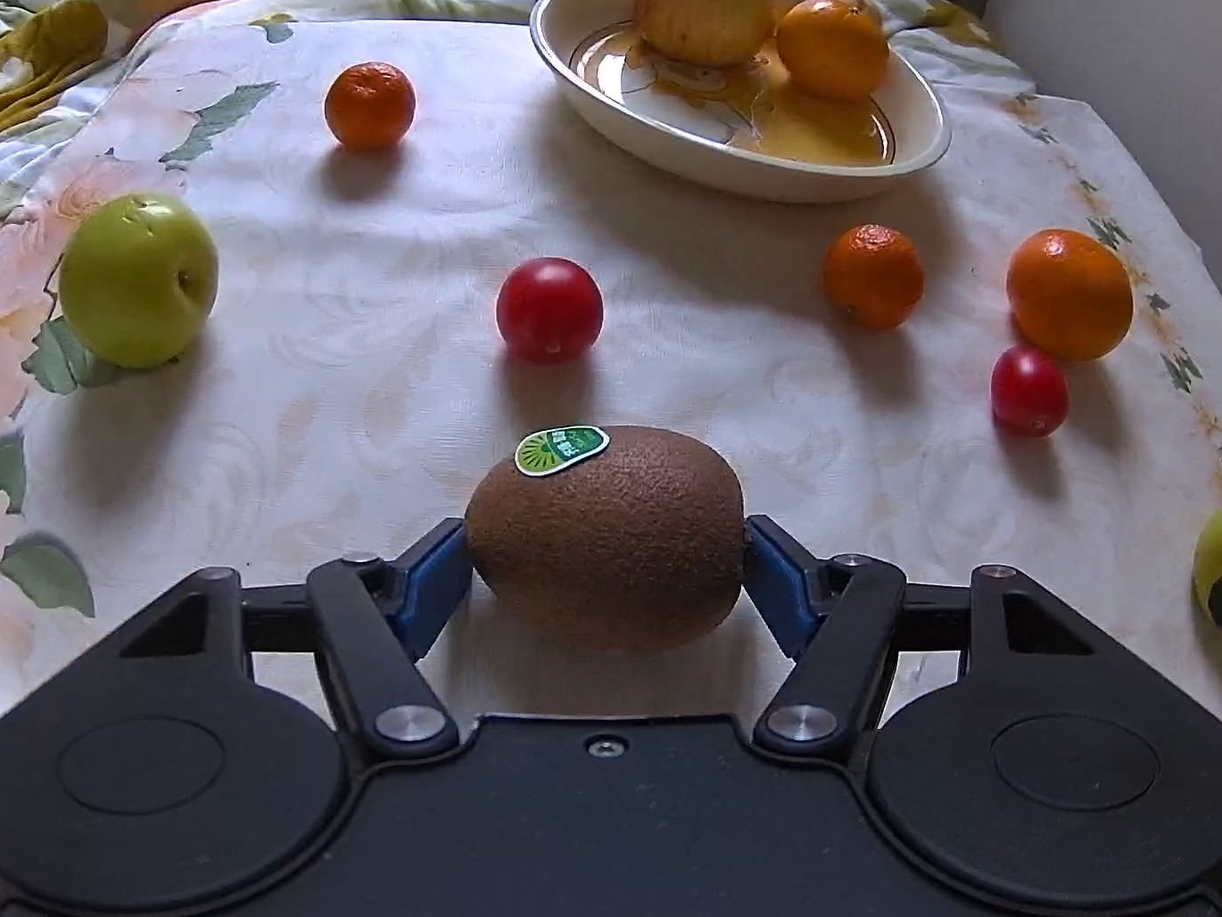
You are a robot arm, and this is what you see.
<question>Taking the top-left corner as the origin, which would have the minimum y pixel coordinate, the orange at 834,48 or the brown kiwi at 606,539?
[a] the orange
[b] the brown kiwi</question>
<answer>a</answer>
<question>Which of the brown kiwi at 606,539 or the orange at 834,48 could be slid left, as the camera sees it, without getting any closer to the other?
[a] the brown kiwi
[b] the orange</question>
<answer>a</answer>
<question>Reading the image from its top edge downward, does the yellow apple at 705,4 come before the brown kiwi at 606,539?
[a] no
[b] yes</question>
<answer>b</answer>
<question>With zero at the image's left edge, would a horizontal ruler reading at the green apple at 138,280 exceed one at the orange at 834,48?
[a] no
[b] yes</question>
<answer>a</answer>
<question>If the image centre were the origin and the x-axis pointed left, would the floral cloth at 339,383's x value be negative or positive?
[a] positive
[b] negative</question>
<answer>a</answer>
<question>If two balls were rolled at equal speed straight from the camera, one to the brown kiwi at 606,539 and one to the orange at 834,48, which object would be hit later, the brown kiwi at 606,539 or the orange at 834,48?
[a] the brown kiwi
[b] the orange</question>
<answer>b</answer>
